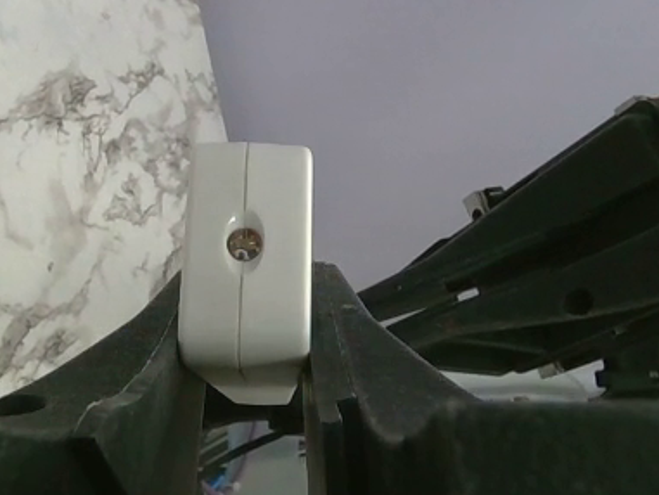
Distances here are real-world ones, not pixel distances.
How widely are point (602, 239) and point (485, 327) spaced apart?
46 millimetres

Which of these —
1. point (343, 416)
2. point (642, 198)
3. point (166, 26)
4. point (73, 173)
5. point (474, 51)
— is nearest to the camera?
point (343, 416)

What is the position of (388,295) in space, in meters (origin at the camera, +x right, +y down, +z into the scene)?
(0.019, 0.015, 0.228)

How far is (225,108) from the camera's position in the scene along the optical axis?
810 millimetres

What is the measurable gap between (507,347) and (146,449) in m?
0.188

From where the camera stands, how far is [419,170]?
0.813 m

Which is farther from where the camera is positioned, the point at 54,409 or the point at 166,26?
the point at 166,26

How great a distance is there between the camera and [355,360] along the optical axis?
0.308 ft

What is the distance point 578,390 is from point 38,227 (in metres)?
0.431

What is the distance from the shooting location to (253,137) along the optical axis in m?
0.820

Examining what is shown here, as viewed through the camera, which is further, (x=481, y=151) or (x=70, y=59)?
(x=481, y=151)

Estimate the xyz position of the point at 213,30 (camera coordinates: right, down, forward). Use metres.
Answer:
(-0.137, -0.257, 0.780)

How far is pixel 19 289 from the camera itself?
0.376 m

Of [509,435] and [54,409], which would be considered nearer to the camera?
[509,435]

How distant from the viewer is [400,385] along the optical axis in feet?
0.280

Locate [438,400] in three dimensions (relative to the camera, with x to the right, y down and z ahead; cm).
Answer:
(1.2, 1.7, 8.0)

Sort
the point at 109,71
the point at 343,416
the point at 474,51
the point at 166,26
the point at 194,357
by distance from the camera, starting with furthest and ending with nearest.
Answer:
the point at 474,51, the point at 166,26, the point at 109,71, the point at 194,357, the point at 343,416

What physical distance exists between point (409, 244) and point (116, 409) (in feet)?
2.569

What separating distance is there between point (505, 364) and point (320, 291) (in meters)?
0.156

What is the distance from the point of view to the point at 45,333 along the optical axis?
0.397 meters

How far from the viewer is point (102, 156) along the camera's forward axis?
0.489 m

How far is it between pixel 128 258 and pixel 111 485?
0.468 metres

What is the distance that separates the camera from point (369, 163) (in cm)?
81.7
